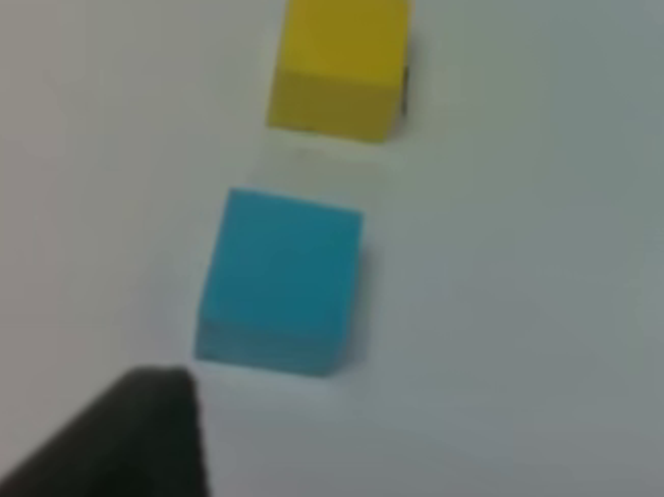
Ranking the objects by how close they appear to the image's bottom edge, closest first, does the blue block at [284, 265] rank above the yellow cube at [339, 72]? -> yes
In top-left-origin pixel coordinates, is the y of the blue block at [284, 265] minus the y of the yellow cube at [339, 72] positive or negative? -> positive
